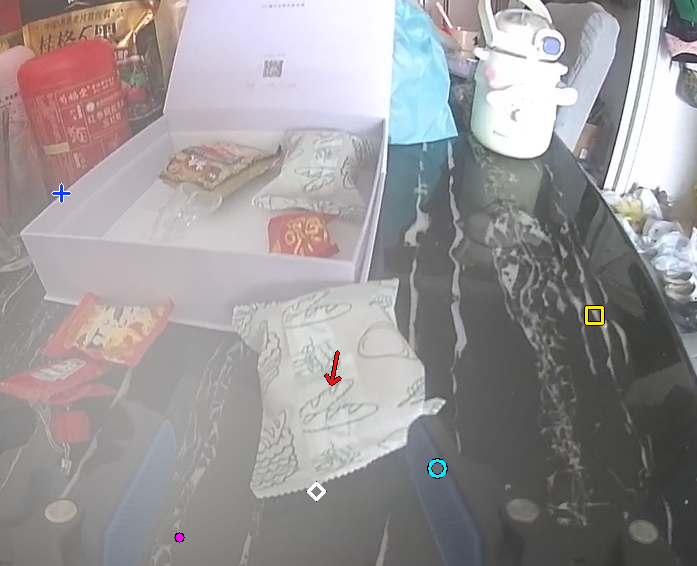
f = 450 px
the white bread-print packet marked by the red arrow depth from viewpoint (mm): 181
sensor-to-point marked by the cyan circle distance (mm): 97
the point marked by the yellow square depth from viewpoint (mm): 276
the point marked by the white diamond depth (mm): 181
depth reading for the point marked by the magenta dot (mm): 158
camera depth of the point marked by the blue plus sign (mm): 367
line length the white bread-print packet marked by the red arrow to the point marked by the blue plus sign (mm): 356
